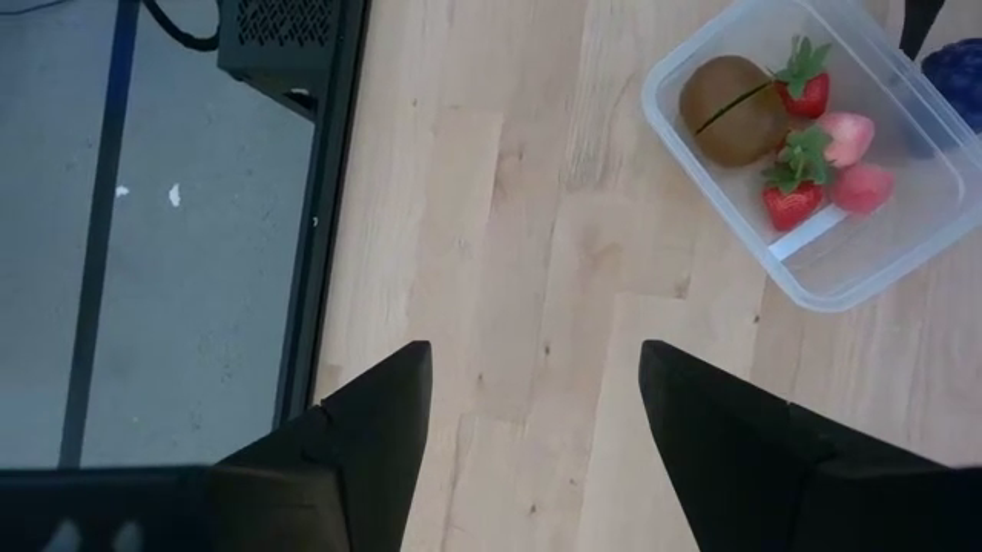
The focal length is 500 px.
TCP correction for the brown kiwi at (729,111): right: 12.2cm / up: 5.0cm
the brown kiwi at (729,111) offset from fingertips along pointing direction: 20.0cm
